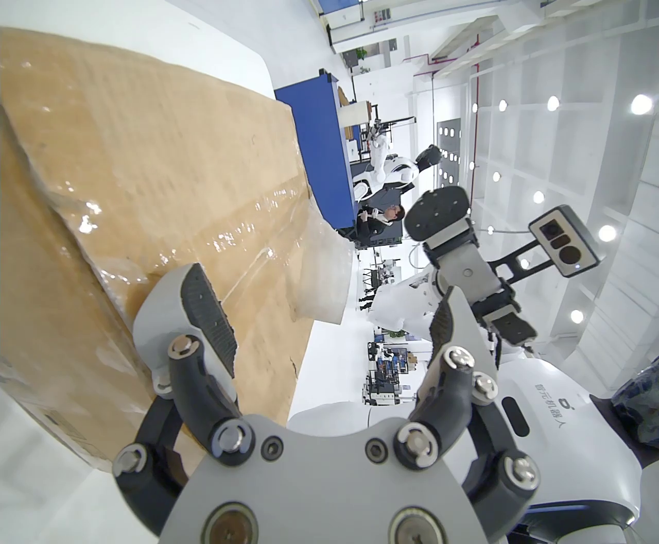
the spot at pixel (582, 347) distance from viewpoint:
4.1 meters
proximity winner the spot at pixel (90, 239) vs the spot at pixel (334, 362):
the spot at pixel (90, 239)
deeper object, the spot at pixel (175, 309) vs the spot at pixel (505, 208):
the spot at pixel (505, 208)
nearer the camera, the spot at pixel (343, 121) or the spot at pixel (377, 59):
the spot at pixel (343, 121)
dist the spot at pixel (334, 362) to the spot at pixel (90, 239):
4.3 meters
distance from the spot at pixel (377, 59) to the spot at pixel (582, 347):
7.7 meters
